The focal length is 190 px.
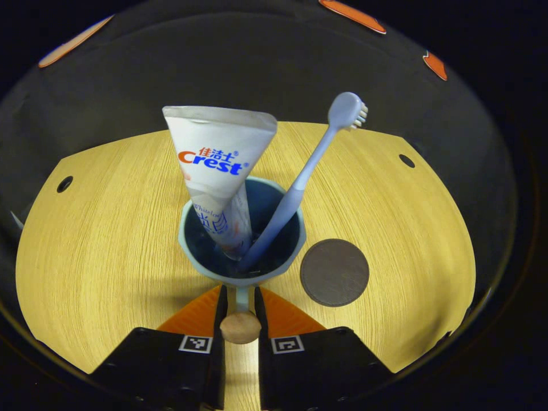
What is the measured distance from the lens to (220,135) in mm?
66

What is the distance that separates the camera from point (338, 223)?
0.897 feet

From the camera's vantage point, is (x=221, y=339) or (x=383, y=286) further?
(x=383, y=286)

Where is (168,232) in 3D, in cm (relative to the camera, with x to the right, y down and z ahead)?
(-14.7, 4.4, 22.3)

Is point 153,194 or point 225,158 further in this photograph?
point 153,194

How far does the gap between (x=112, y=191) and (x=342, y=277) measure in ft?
1.401

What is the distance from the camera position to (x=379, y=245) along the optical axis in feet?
0.848

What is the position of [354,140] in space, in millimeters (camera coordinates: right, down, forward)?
(239, -209, 461)

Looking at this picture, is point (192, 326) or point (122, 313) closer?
point (192, 326)

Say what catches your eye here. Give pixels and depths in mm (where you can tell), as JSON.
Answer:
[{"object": "coaster", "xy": [334, 272], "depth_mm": 217}, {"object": "cup", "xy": [271, 203]}]

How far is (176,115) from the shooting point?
0.061 metres

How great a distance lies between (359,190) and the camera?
32.9 cm

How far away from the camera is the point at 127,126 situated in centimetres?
29.8

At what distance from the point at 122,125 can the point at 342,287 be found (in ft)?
1.890

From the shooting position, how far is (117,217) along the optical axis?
0.219 m

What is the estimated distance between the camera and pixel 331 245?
0.796 ft
